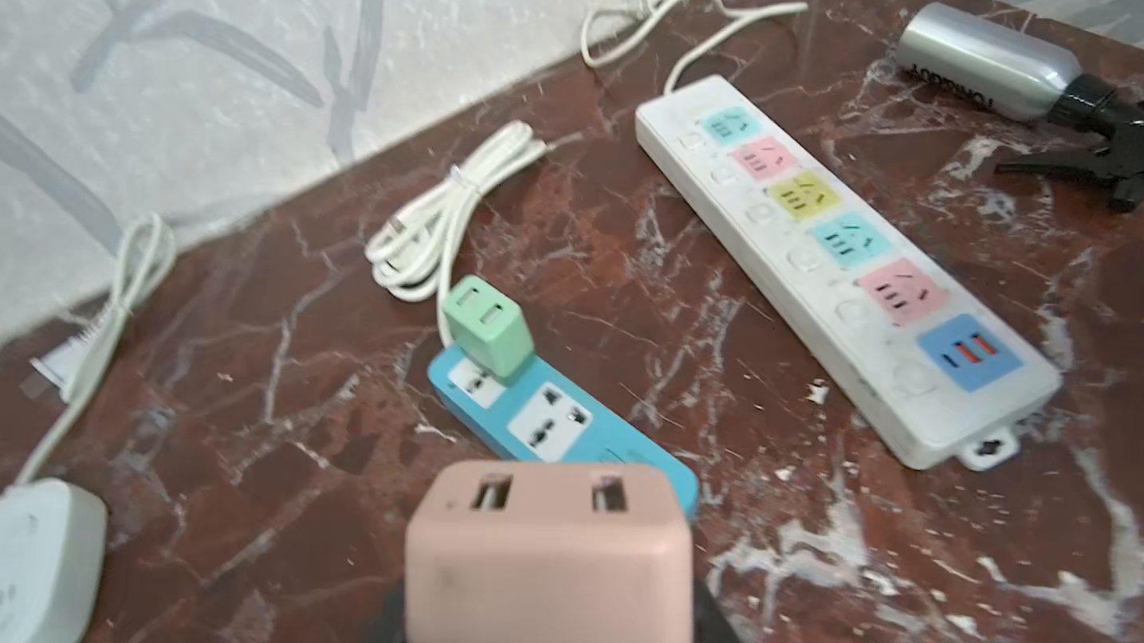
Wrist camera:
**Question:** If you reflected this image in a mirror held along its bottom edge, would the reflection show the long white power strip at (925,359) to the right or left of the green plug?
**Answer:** Right.

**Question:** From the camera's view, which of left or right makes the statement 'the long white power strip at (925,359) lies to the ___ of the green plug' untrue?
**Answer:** Left.

